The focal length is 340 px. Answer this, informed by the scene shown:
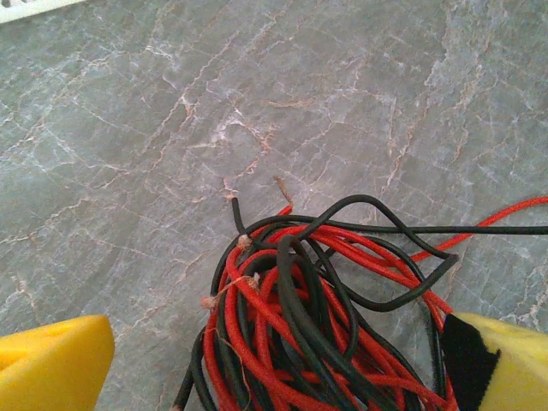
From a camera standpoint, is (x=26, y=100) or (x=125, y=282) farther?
(x=26, y=100)

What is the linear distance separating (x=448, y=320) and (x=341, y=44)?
0.171m

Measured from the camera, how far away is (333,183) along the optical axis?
0.174 meters

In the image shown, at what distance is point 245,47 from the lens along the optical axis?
0.202 m

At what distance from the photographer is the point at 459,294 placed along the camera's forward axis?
15.6cm

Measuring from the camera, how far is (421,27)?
0.206 m

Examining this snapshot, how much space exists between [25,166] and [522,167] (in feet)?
0.868

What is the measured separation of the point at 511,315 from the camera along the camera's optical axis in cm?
15.3

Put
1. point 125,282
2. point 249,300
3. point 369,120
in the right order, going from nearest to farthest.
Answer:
point 249,300 → point 125,282 → point 369,120

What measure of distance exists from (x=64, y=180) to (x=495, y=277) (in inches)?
8.70

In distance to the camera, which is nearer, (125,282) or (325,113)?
(125,282)

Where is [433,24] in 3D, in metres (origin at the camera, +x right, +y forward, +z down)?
(0.102, 0.207, -0.113)

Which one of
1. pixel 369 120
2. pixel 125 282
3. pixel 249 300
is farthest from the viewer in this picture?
pixel 369 120

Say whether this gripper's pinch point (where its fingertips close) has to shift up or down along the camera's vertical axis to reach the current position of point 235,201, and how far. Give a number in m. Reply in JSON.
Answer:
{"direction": "up", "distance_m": 0.037}

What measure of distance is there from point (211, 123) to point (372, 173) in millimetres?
91

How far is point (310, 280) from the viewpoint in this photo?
124 mm

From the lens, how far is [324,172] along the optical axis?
17.6 centimetres

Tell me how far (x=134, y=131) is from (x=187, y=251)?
0.245ft

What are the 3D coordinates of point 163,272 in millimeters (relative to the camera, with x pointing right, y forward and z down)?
(-51, 161, 32)

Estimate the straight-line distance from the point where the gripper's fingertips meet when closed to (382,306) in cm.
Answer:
6.7

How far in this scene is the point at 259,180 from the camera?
17.5 cm

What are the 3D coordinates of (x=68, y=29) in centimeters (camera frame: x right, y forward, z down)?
(-12.5, 20.7, -11.0)

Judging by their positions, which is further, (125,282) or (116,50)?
(116,50)

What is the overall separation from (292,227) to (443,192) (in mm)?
84

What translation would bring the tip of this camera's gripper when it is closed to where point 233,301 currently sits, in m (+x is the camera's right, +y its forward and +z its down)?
(-0.012, 0.009, -0.006)

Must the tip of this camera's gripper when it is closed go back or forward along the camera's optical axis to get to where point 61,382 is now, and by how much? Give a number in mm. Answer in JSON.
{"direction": "back", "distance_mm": 19}

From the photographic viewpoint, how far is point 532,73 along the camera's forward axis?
195 mm
